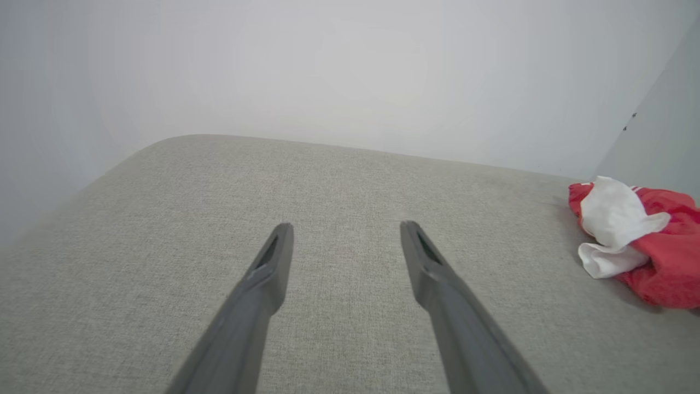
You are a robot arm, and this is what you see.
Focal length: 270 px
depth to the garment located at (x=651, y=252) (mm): 234
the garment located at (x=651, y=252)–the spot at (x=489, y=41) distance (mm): 476
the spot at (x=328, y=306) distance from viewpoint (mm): 217
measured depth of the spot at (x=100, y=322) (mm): 188
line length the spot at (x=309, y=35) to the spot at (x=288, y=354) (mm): 542
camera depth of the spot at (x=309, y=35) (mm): 528
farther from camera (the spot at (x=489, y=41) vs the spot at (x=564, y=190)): spot at (x=489, y=41)
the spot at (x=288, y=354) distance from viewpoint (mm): 187
